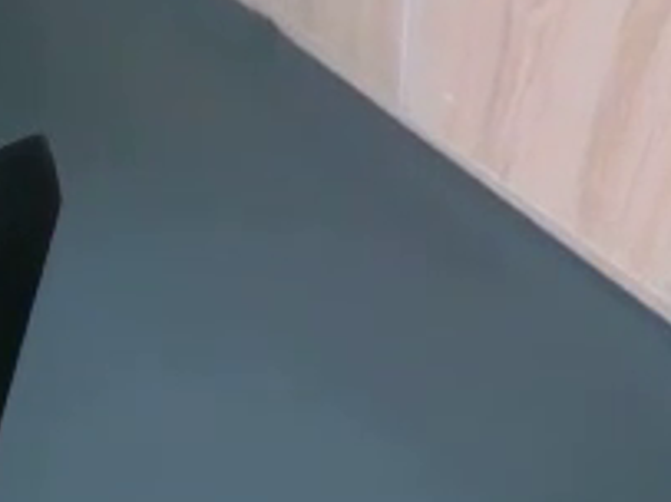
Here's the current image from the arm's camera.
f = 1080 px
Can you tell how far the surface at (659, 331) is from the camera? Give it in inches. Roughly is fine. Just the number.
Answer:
45
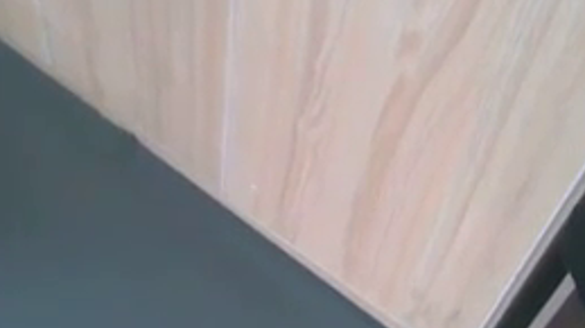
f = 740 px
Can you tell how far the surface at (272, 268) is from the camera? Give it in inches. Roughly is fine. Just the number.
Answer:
47
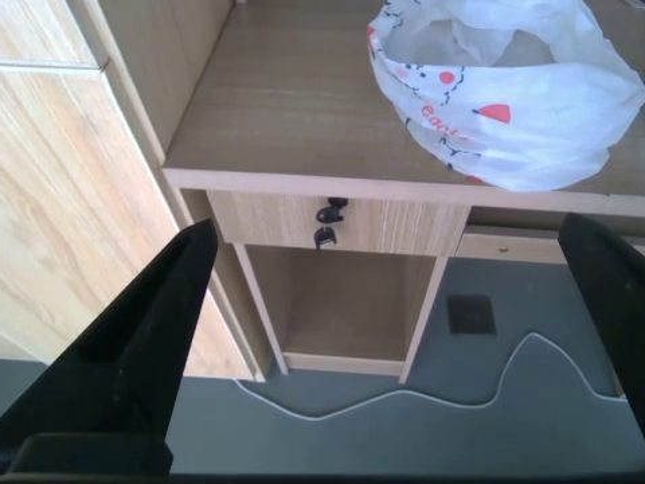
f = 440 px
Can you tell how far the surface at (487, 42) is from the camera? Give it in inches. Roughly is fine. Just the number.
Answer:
22
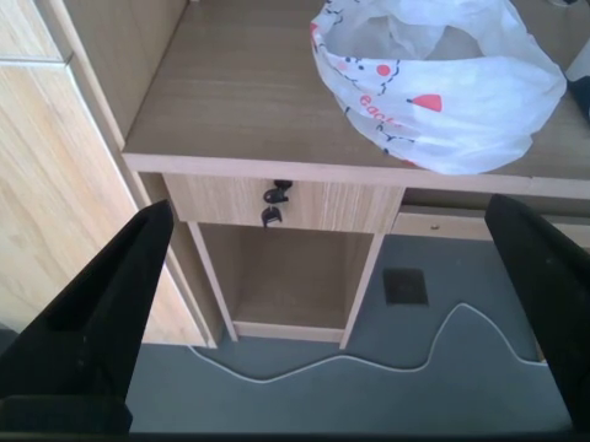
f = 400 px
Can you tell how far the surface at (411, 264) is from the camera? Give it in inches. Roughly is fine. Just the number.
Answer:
47
